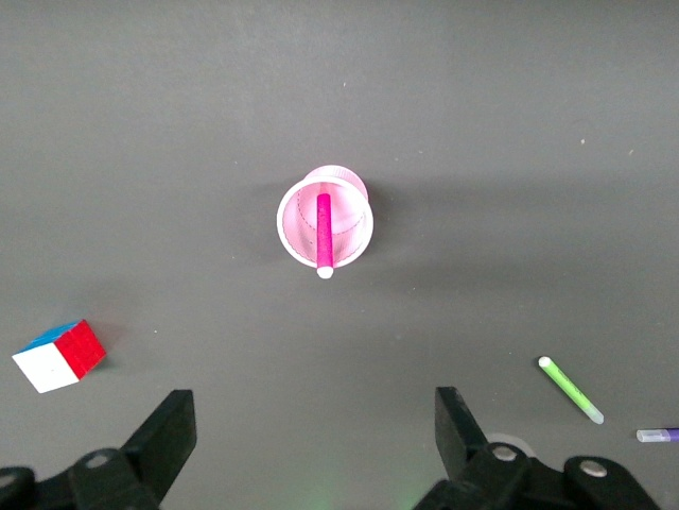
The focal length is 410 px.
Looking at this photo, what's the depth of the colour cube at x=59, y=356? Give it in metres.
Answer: 0.499 metres
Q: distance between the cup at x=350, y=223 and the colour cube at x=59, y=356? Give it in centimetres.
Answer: 39.1 centimetres
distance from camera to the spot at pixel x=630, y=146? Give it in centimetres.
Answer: 44.3 centimetres
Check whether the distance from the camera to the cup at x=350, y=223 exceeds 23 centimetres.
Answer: Yep
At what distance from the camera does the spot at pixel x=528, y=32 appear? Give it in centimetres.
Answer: 40.9 centimetres
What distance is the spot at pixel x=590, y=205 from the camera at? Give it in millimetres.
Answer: 466 millimetres
